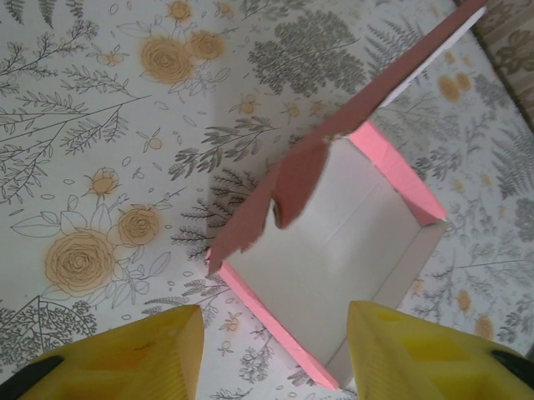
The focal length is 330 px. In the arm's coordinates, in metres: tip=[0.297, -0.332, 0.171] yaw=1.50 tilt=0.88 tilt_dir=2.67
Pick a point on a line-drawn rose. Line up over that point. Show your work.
Line-drawn rose: at (80, 262)
Where the gripper would land: (182, 317)
Gap right in the image ≈ -0.068 m
Gap up in the image ≈ 0.035 m
Image right, in the arm's axes = (cos(yaw), sin(yaw)) = (cos(1.50), sin(1.50)) = (0.071, 0.997)
Image up, in the arm's axes = (-sin(yaw), cos(yaw)) = (-0.997, 0.071)
Move = gap right * image right + gap up * image up = -0.068 * (0.071, 0.997) + 0.035 * (-0.997, 0.071) = (-0.040, -0.065) m
Goal = tip + move = (0.297, -0.332) + (-0.040, -0.065) = (0.257, -0.397) m
Length of the move = sqrt((-0.040)^2 + (-0.065)^2) = 0.076 m
Lined up before moving (within 0.02 m)? 0.076 >= 0.02, so no
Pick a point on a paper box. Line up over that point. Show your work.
Paper box: at (342, 225)
Where the gripper would land: (182, 317)
Gap right in the image ≈ 0.140 m
Gap up in the image ≈ 0.079 m
Image right, in the arm's axes = (cos(yaw), sin(yaw)) = (cos(1.50), sin(1.50)) = (0.071, 0.997)
Image up, in the arm's axes = (-sin(yaw), cos(yaw)) = (-0.997, 0.071)
Move = gap right * image right + gap up * image up = 0.140 * (0.071, 0.997) + 0.079 * (-0.997, 0.071) = (-0.069, 0.145) m
Goal = tip + move = (0.297, -0.332) + (-0.069, 0.145) = (0.228, -0.187) m
Length of the move = sqrt((-0.069)^2 + 0.145^2) = 0.161 m
Lined up before moving (within 0.02 m)? 0.161 >= 0.02, so no
